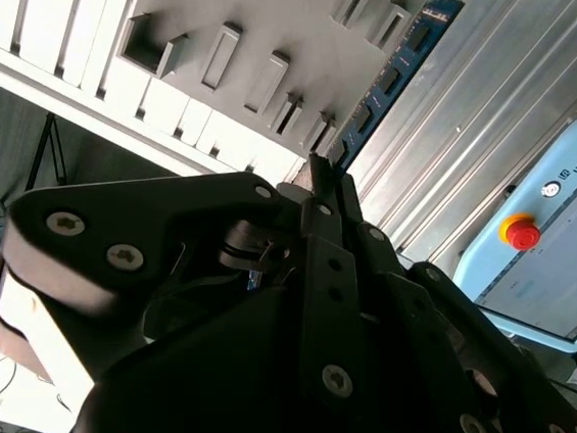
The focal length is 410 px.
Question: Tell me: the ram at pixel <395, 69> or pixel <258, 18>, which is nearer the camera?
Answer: ram at pixel <395, 69>

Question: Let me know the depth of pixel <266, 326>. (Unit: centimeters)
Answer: 7.9

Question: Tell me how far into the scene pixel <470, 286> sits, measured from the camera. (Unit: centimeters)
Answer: 44.5

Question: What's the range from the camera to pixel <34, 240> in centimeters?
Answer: 7.1

